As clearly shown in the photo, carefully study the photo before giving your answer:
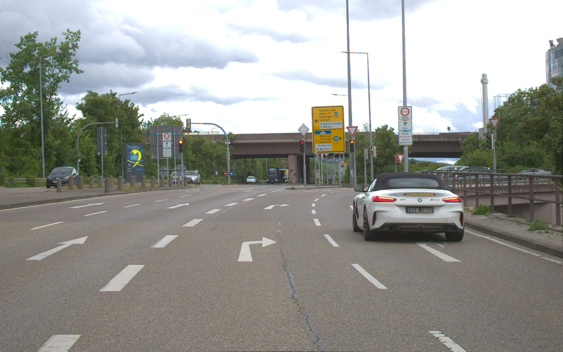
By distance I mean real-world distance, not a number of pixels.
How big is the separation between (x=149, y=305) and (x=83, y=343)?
7.20 feet

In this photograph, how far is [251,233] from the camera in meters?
21.3

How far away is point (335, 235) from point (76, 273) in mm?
8021

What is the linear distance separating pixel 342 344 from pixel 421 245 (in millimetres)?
10160

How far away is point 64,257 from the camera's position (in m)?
15.7

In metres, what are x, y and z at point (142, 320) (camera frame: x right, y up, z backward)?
(-1.31, -1.40, -9.58)

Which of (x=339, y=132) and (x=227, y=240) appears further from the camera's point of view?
(x=339, y=132)

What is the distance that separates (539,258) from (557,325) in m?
6.95

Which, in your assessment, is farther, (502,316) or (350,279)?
(350,279)

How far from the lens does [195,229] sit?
73.7ft

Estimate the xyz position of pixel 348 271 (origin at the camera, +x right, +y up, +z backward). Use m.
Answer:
(0.96, -1.37, -14.02)

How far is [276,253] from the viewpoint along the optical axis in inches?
662

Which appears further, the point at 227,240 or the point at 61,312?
the point at 227,240

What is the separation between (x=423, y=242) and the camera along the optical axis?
1901cm

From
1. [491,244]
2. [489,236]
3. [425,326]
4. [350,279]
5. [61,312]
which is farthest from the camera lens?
[489,236]

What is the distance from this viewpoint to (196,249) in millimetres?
17389

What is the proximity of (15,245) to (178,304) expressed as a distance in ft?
27.1

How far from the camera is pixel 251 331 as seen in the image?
902 cm

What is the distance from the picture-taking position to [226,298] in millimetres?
11245

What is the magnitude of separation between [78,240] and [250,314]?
9936 mm

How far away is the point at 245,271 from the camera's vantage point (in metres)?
13.9

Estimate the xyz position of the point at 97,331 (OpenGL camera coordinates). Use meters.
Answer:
(-1.63, -1.42, -9.00)

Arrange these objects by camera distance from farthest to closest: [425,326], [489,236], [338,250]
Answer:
[489,236]
[338,250]
[425,326]
